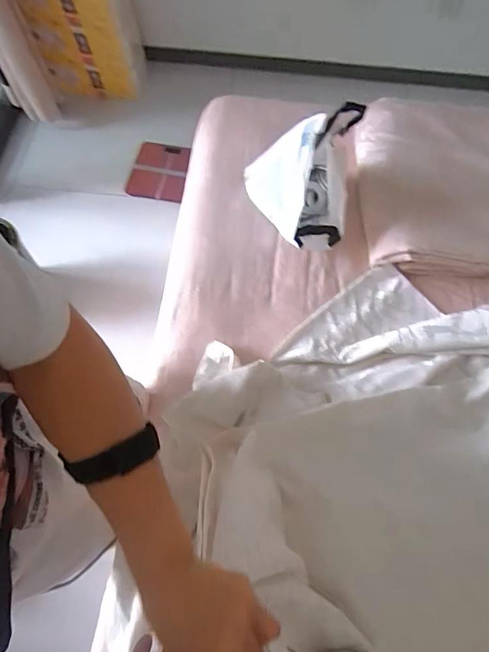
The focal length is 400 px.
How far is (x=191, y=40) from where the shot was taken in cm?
162.1

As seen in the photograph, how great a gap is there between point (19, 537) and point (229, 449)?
40.8 centimetres

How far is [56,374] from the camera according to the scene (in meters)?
0.286

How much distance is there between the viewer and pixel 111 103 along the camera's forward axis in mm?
1703

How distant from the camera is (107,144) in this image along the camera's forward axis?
1.666 metres

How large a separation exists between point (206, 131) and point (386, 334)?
2.345 feet

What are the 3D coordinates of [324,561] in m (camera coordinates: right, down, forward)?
(0.149, 0.435, 0.692)

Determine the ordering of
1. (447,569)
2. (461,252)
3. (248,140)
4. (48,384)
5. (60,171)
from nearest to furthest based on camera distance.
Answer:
1. (48,384)
2. (447,569)
3. (461,252)
4. (248,140)
5. (60,171)

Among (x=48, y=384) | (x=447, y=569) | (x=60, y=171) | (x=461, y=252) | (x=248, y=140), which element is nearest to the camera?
(x=48, y=384)

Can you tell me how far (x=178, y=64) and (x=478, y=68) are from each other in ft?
3.832

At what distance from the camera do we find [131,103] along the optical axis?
168.2cm

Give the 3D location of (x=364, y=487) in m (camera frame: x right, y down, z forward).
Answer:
(0.230, 0.307, 0.721)

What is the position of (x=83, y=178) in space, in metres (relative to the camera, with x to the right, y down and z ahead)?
(-0.622, -0.563, 1.679)

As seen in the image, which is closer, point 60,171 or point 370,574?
point 370,574

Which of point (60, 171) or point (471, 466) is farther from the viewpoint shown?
point (60, 171)

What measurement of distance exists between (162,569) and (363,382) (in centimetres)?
59.9

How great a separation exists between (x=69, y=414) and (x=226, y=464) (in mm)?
474

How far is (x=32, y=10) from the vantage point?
1508 millimetres

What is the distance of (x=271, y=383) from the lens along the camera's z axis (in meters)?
0.786

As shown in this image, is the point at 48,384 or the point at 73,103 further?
the point at 73,103

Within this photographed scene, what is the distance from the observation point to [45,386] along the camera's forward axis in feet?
0.947

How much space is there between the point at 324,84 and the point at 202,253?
1.242 metres

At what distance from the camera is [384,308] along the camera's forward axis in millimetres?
918
